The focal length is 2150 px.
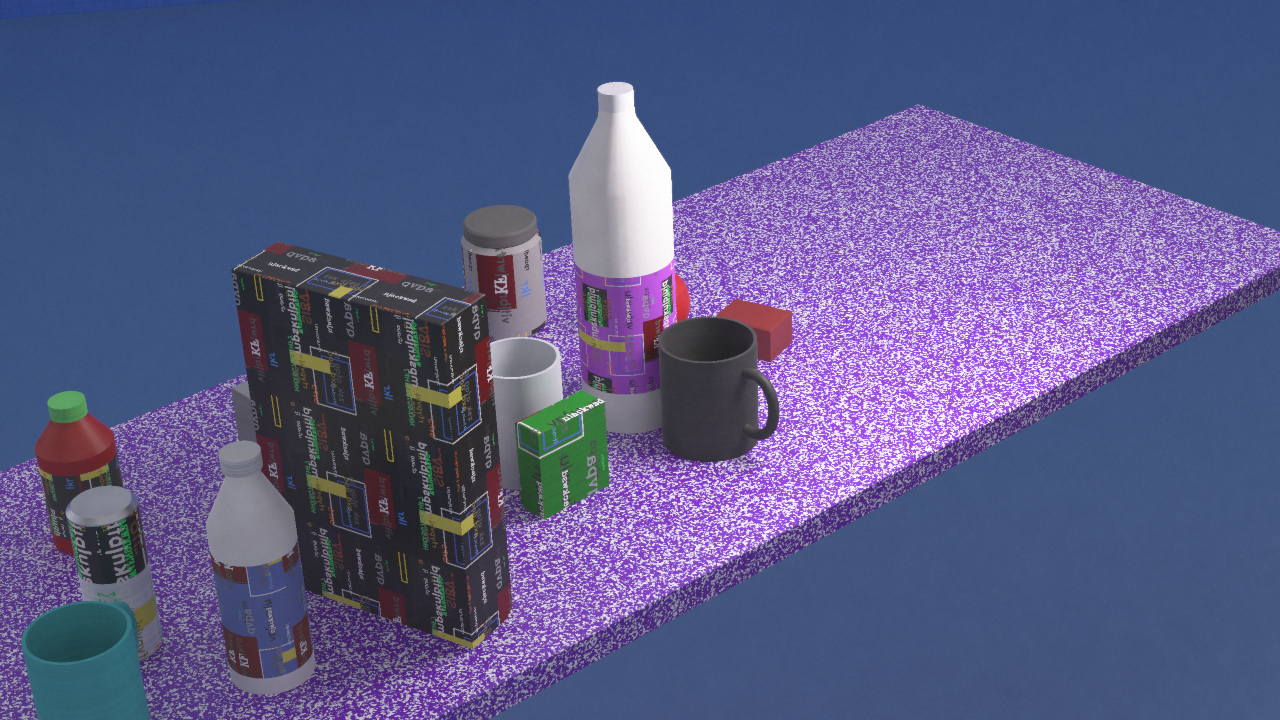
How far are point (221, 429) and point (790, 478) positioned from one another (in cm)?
52.3

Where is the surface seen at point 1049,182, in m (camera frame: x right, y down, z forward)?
(0.448, -0.194, 2.353)

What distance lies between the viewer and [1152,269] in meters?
2.159

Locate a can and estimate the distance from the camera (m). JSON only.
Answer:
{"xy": [115, 557], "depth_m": 1.597}

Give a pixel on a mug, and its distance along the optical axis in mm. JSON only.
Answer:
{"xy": [712, 391], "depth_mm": 1837}

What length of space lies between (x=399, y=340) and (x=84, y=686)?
32.5 cm

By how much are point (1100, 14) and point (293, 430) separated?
11.538 ft

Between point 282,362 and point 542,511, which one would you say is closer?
point 282,362

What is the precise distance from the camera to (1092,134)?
4.222m

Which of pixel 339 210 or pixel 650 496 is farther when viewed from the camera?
pixel 339 210

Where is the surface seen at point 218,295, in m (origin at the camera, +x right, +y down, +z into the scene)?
(-0.737, -0.113, 3.764)

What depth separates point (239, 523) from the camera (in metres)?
1.542

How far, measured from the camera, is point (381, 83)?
15.176ft

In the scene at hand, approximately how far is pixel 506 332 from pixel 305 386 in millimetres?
470

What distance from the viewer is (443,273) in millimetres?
3803

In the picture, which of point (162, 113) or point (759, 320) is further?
point (162, 113)

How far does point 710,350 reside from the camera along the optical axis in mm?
1912

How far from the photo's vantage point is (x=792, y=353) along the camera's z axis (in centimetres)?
203.7

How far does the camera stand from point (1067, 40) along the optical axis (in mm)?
4677
